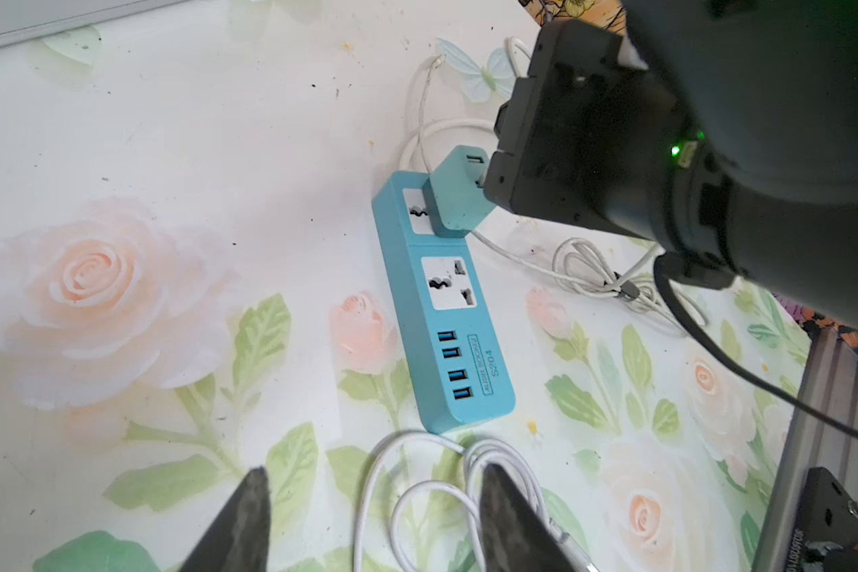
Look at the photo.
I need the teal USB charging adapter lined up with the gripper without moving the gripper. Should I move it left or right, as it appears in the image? left
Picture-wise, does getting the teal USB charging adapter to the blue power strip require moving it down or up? down
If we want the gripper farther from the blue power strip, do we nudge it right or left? left
